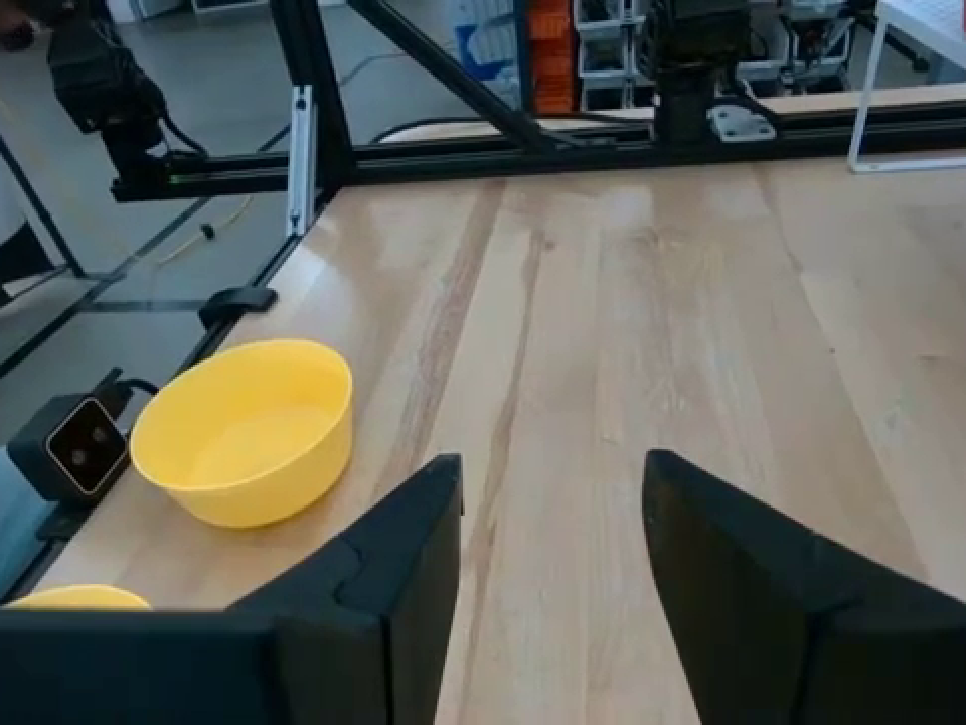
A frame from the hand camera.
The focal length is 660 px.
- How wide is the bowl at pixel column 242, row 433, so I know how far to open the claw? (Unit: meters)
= 0.11
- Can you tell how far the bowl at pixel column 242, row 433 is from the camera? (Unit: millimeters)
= 395
